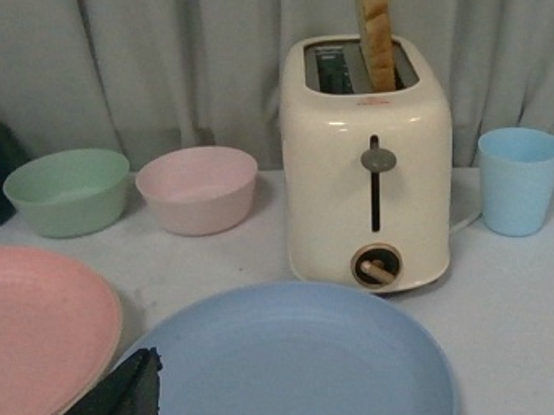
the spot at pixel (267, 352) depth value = 0.471 meters
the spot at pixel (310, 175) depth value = 0.473 meters
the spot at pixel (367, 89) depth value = 0.501 meters
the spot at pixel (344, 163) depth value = 0.460 meters
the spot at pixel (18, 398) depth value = 0.456 meters
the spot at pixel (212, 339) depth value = 0.482 meters
